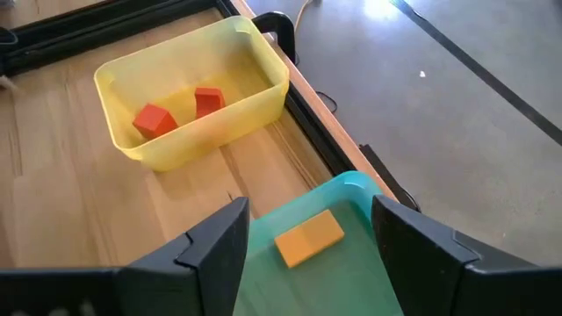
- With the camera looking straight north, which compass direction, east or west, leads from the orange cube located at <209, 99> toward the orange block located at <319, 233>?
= east
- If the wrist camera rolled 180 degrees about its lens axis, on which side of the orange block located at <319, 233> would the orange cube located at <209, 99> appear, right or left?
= right
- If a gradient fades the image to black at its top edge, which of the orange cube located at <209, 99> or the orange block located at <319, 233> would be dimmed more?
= the orange cube
